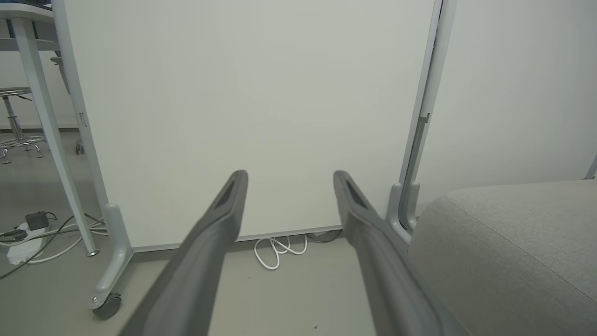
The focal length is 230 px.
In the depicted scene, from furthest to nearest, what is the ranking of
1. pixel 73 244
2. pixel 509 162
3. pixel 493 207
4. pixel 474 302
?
pixel 509 162, pixel 73 244, pixel 493 207, pixel 474 302

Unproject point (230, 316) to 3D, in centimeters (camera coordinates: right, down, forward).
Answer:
(-18.7, 42.5, 61.2)

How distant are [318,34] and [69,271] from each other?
109.3cm

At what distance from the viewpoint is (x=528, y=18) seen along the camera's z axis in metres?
0.730

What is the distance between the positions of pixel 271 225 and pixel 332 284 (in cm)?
27.9

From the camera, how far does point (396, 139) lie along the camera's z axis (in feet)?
2.626

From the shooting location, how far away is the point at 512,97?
83.8 cm

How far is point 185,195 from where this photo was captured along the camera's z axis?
0.707m

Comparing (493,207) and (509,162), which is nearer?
(493,207)

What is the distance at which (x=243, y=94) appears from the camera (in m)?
0.639

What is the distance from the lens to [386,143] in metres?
0.797

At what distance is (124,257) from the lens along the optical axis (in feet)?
2.277

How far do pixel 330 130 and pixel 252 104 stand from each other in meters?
0.256

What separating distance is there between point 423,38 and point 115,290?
1.212 metres

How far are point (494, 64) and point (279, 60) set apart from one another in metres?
0.748

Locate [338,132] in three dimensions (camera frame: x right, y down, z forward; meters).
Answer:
(0.130, -0.094, 0.743)

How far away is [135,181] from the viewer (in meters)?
0.661

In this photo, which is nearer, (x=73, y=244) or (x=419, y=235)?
(x=419, y=235)

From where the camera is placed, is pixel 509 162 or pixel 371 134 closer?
pixel 371 134

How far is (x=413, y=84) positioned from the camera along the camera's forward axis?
0.740 meters

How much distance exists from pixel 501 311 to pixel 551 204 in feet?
0.936

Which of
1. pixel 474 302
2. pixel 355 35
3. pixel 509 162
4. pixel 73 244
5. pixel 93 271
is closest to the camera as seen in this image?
pixel 474 302

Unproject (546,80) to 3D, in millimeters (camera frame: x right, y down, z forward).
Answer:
(968, -317, 841)
